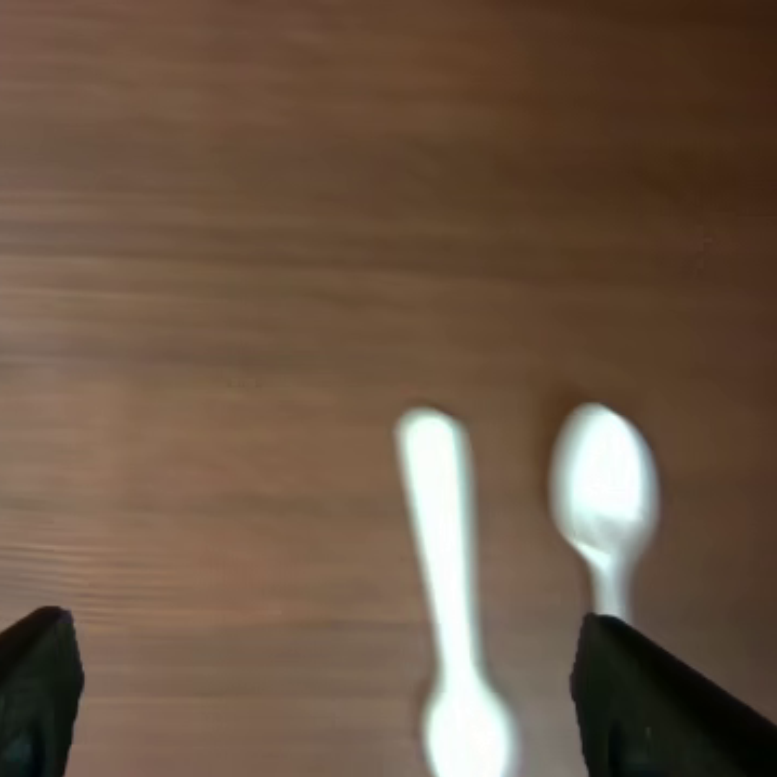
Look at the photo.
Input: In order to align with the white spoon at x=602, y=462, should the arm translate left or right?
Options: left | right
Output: right
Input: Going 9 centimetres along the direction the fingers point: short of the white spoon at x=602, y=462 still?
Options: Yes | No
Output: Yes
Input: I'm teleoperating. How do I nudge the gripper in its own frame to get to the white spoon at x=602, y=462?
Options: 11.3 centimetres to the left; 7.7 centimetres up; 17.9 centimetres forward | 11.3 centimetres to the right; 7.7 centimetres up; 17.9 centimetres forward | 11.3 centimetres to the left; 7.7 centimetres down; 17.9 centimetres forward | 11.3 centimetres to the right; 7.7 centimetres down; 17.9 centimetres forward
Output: 11.3 centimetres to the right; 7.7 centimetres down; 17.9 centimetres forward
